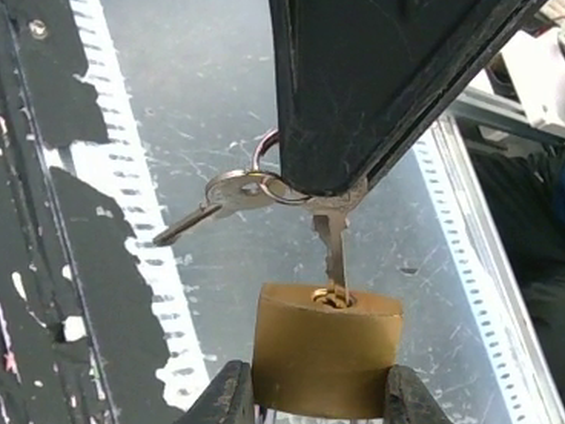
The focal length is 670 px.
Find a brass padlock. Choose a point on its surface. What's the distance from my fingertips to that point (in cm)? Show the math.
Where the fingertips would meet: at (310, 383), depth ≈ 14.9 cm
Brass padlock: at (324, 338), depth ≈ 13.4 cm
Forward = object depth − fingertip depth = 13.4 − 14.9 = -1.5 cm
Right of the fingertips ≈ 0.3 cm
Down from the fingertips ≈ -1.1 cm
Distance = √(forward² + right² + down²) = √((-1.5)² + 0.3² + (-1.1)²) = 1.9 cm
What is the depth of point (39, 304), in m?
0.324
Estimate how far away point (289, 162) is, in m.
0.120
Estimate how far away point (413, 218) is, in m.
0.621
